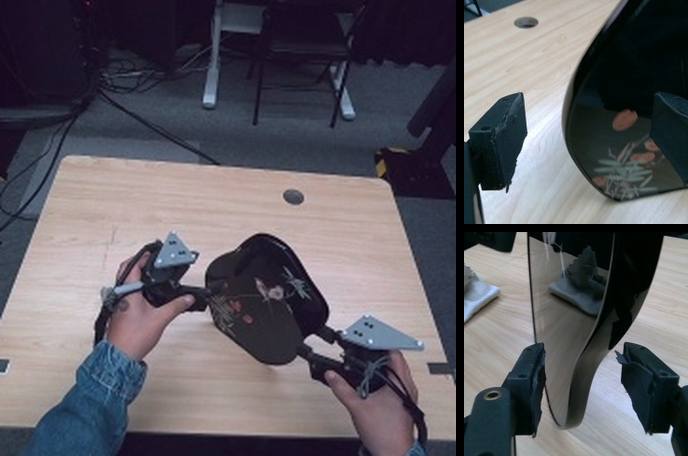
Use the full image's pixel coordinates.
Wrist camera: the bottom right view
Can you tell how far the spot at (522, 368) is from the camera? [mm]
Answer:
77 mm
depth from camera for the spot at (629, 431)
[mm]
Answer:
195 mm
Which is at less depth: the spot at (486, 433) or the spot at (502, 277)?
Answer:
the spot at (486, 433)
How far into the scene is the spot at (473, 424), counting from the camera? [mm]
Answer:
54 mm
